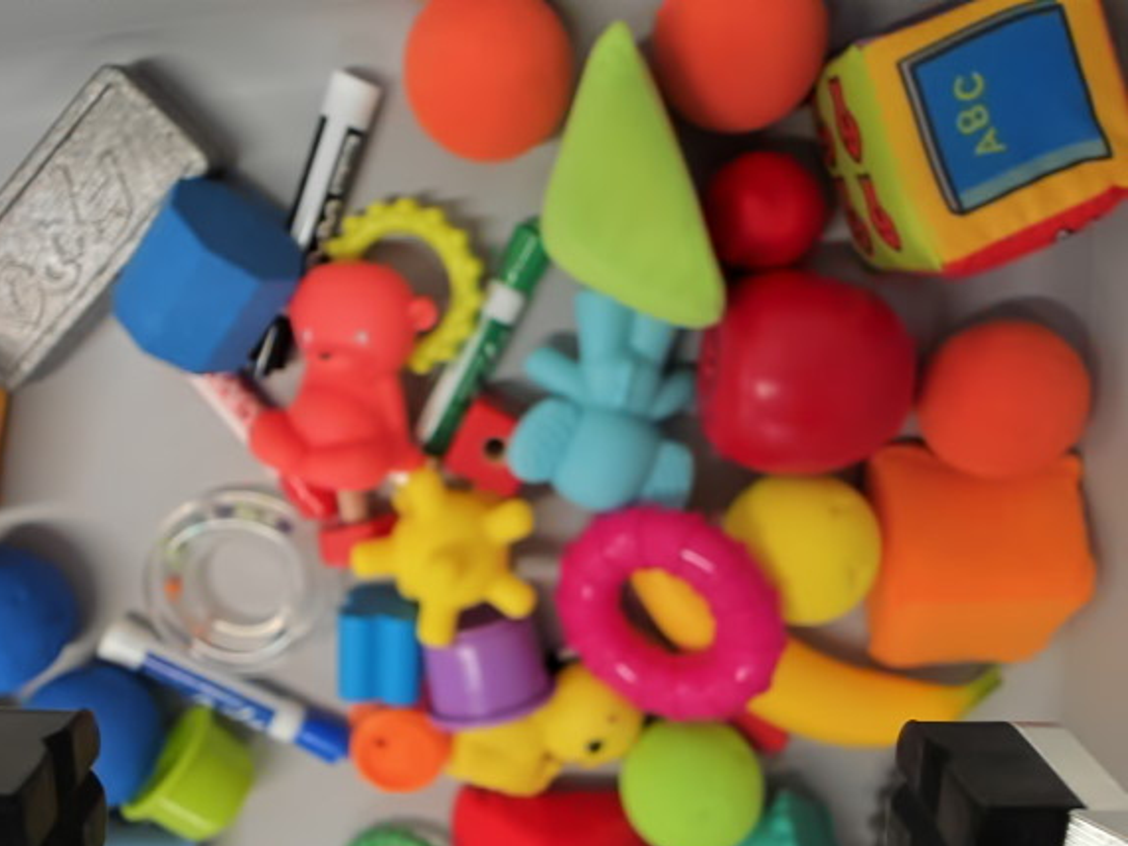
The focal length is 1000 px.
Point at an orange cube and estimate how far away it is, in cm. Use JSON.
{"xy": [990, 564], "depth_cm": 39.8}
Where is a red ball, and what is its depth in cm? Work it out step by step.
Location: (808, 360)
Endpoints: (700, 372), (915, 372)
Size in pixels = 915 - 700 = 215 px
Real size ≈ 7.6 cm
Depth = focal length * real size / size in pixels = 1000 * 7.6 / 215 = 35.3 cm
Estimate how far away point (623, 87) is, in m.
0.314
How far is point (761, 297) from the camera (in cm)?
35.7
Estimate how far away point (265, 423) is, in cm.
38.9
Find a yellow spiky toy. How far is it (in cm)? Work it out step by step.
Location: (445, 554)
Endpoints: (398, 494), (518, 617)
Size in pixels = sqrt((518 - 398)^2 + (617 - 494)^2) = 172 px
Real size ≈ 7.3 cm
Depth = focal length * real size / size in pixels = 1000 * 7.3 / 172 = 42.4 cm
